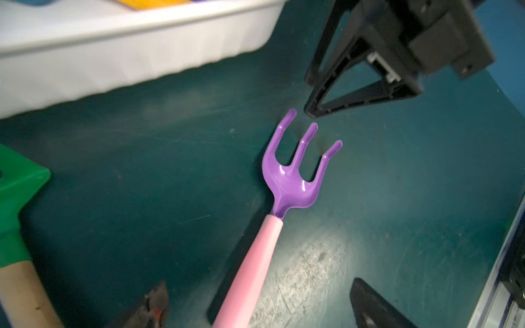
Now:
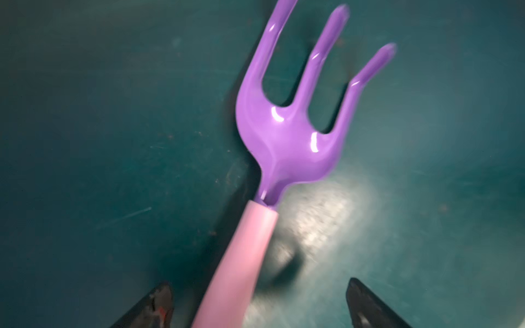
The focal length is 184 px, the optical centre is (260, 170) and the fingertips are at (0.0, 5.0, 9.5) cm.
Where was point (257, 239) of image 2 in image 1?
[272, 236]
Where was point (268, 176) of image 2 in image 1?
[278, 202]
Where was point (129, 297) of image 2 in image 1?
[189, 271]
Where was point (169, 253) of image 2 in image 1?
[216, 244]
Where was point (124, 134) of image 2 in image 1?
[200, 173]
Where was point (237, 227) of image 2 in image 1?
[260, 229]
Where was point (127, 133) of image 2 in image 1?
[201, 173]
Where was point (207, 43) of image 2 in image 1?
[246, 131]
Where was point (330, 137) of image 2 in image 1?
[312, 184]
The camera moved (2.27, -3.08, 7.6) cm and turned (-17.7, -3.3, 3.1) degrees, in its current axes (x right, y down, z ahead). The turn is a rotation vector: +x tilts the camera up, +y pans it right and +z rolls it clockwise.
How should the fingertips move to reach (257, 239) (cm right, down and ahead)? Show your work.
In image 1: (272, 236)
Lens distortion: small
Without the rotation = (272, 236) rotated by (17.7, 3.3, -3.1) degrees = (284, 176)
Parallax in y = 176 - 239 = -63 px
Pixels from centre = 176 - 170 = 6 px
Depth = (focal length × move down - pixels from centre × move ahead) / parallax = (184 × (-3.08) - 6 × 7.6) / (-63) = (-566.72 - 45.6) / (-63) = -612.32 / (-63) = 9.7 cm
Right of the camera ≈ -0.1 cm
Down from the camera ≈ 3.4 cm
Offset = (right, down, depth) - fingertips = (-0.1, 3.4, 9.7) - (0.0, 5.0, 9.5) = (-0.1, -1.6, 0.2) cm
If I closed now, would that point be between the fingertips? maybe
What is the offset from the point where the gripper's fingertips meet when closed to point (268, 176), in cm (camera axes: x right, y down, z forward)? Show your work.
In image 1: (278, 202)
Lens distortion: small, but non-square pixels can throw off triangulation
Depth by eye ≈ 10.4 cm
Right of the camera = (x - centre x) × depth / focal length = (268 - 260) × 10.4 / 184 = 0.5 cm
Down from the camera = (y - centre y) × depth / focal length = (176 - 170) × 10.4 / 184 = 0.3 cm
Offset = (right, down, depth) - fingertips = (0.5, 0.3, 10.4) - (0.0, 5.0, 9.5) = (0.5, -4.7, 0.9) cm
If I closed now, would that point be between the fingertips? no
